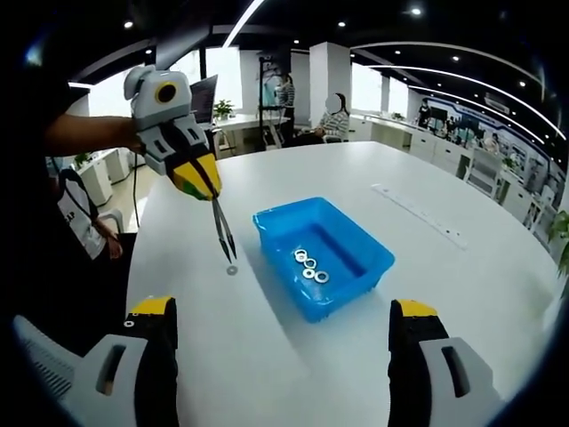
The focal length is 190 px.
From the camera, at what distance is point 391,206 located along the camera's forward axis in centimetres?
38.4

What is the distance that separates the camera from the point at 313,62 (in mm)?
3226

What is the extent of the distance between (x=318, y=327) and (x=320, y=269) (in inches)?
3.30

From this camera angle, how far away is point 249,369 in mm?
140

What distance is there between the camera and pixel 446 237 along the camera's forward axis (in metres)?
0.286

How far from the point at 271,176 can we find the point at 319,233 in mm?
269

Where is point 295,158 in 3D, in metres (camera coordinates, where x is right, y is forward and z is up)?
(0.037, 0.656, 0.211)

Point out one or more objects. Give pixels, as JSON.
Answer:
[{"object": "slim metal tweezers", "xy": [220, 229]}]

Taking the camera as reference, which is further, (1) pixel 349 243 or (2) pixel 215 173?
(1) pixel 349 243

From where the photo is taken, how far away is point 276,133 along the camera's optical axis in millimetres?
2220

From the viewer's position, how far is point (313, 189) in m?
0.451

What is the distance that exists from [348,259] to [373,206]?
0.186m

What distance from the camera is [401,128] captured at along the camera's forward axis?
241.9 cm

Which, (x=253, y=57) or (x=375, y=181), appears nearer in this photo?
(x=375, y=181)

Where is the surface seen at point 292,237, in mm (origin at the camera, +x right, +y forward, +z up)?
(12, 304, -33)

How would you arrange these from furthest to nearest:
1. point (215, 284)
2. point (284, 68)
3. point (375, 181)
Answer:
point (284, 68)
point (375, 181)
point (215, 284)

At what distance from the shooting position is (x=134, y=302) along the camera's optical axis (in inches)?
7.25

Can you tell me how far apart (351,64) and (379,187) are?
4.792 m
